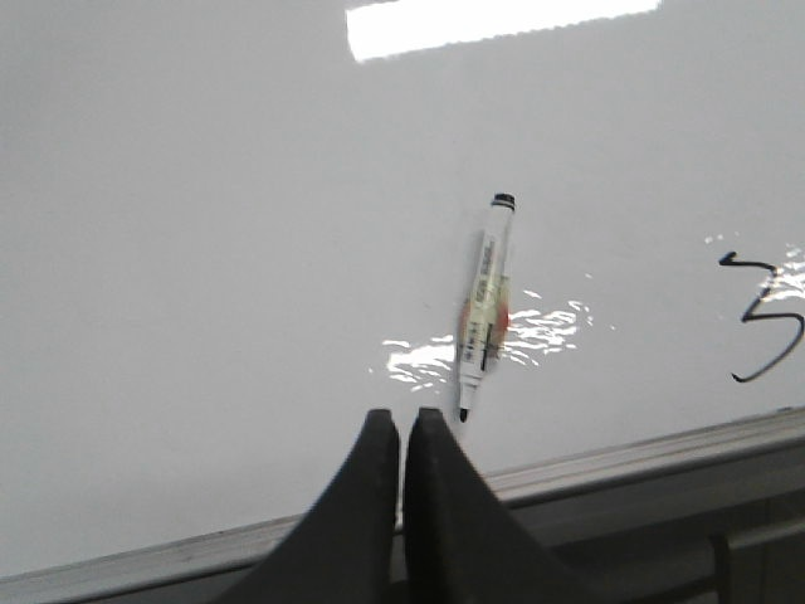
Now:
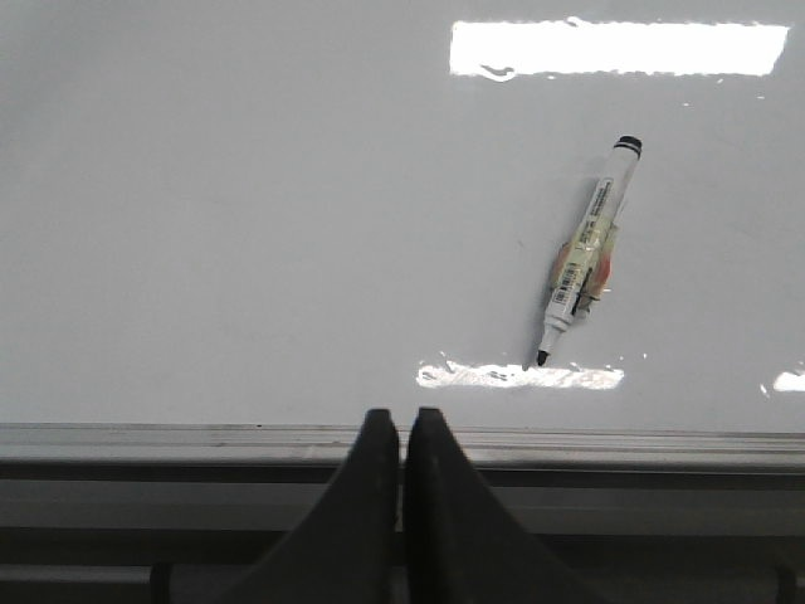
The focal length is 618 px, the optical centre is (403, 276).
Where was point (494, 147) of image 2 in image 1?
[387, 222]
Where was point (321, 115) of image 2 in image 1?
[219, 223]
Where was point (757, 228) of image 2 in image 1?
[632, 248]
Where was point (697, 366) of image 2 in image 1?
[601, 386]
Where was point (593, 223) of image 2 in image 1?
[484, 282]
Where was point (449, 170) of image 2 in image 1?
[350, 252]
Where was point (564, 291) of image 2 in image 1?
[471, 350]
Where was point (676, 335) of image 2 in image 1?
[578, 362]
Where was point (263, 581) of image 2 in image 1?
on the gripper
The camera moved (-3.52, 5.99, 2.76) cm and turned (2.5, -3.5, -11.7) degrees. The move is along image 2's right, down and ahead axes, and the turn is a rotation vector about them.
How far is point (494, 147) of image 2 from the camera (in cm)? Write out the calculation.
In image 1: (387, 222)
Lens distortion: small
Without the rotation = (387, 222) rotated by (-2.5, 3.5, 11.7) degrees = (433, 251)
Parallax in y = 251 − 147 = 104 px
Pixels from centre = 251 − 276 = -25 px
Depth = (focal length × move down − pixels from centre × move ahead) ÷ parallax = (618 × 5.99 − (-25) × 2.76) ÷ 104 = (3701.82 − (-69)) ÷ 104 = 3770.82 ÷ 104 = 36.3 cm
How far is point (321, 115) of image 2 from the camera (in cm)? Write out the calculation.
In image 1: (219, 223)
Lens distortion: small
Without the rotation = (219, 223) rotated by (-2.5, 3.5, 11.7) degrees = (271, 219)
Parallax in y = 219 − 115 = 104 px
Pixels from centre = 219 − 276 = -57 px
Depth = (focal length × move down − pixels from centre × move ahead) ÷ parallax = (618 × 5.99 − (-57) × 2.76) ÷ 104 = (3701.82 − (-157.32)) ÷ 104 = 3859.14 ÷ 104 = 37.1 cm
